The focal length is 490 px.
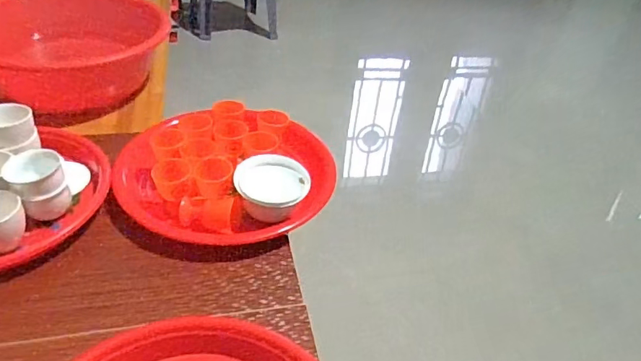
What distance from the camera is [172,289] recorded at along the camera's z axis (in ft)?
1.61

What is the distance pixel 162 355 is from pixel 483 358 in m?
0.77

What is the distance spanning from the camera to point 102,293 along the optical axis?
0.49m

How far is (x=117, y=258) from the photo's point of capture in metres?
0.52

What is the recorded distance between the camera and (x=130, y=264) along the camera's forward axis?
516 millimetres

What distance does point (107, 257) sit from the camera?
521mm

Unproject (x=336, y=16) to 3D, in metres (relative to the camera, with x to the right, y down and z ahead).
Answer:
(0.085, -0.895, 2.668)

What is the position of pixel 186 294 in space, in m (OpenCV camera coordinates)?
(-0.133, 0.114, 0.486)

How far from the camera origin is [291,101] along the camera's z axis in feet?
9.38

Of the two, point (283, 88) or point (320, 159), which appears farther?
point (283, 88)

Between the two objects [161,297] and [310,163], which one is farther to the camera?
[310,163]

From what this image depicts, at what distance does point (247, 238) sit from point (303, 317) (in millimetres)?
110

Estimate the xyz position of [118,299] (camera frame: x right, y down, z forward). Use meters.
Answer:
(-0.201, 0.118, 0.485)

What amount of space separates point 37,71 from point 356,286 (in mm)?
821

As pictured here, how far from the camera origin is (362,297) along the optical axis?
1190mm

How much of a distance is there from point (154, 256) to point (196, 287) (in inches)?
2.58

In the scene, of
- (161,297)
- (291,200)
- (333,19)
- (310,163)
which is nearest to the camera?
(161,297)

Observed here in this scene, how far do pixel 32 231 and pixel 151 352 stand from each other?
0.712 ft

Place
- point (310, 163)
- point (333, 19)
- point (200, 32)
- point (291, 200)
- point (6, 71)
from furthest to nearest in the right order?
point (333, 19)
point (200, 32)
point (6, 71)
point (310, 163)
point (291, 200)

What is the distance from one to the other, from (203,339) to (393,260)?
0.95 meters

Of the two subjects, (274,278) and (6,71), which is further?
(6,71)

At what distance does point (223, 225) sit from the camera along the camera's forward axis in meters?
0.53

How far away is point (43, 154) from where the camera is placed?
537 mm
